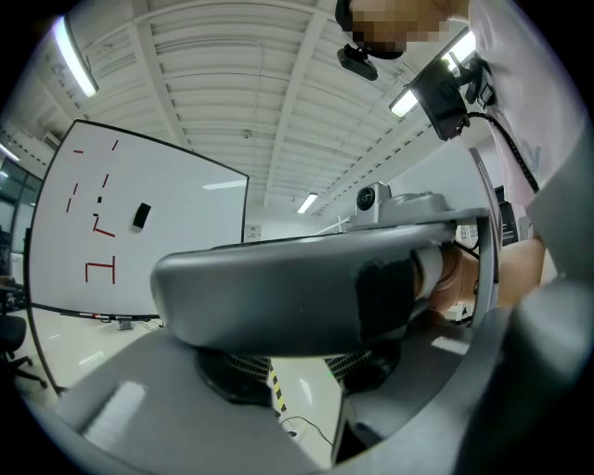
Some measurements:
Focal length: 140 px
So how far away from us is the whiteboard located at (190, 209) in this picture? Answer: ~0.64 m
Compare the depth of point (185, 166) and point (294, 177); which is closer to the camera? Answer: point (185, 166)
Could you estimate how far point (395, 131) is from the camera? Answer: ~1.62 m
What distance separates point (329, 224) from the camera? Answer: ~4.82 m
Which of these two is further from the camera: point (187, 123), point (191, 193)? Answer: point (187, 123)
Point (355, 185) is how far from the camera? Answer: ~3.37 m
How much is the distance from point (294, 177) to the whiteboard located at (190, 209)? Answer: ~2.82 m
